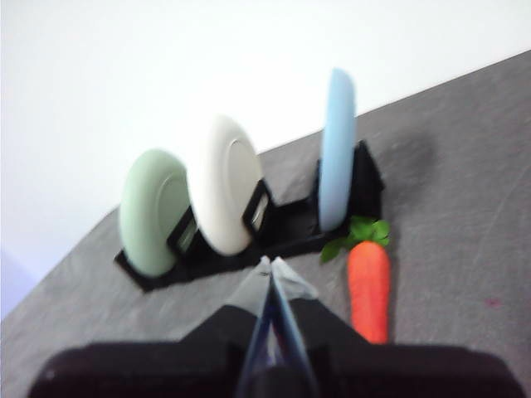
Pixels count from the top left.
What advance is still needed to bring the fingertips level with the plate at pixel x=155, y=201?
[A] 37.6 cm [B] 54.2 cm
A
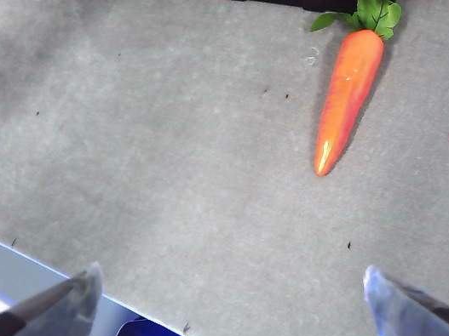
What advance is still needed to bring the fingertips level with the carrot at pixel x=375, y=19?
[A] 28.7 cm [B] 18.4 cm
A
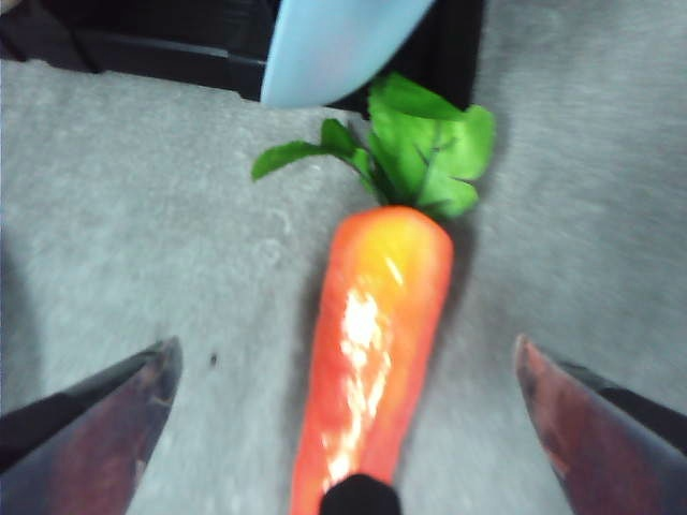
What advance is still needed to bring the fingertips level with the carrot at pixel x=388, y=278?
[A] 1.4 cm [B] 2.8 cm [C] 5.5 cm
A
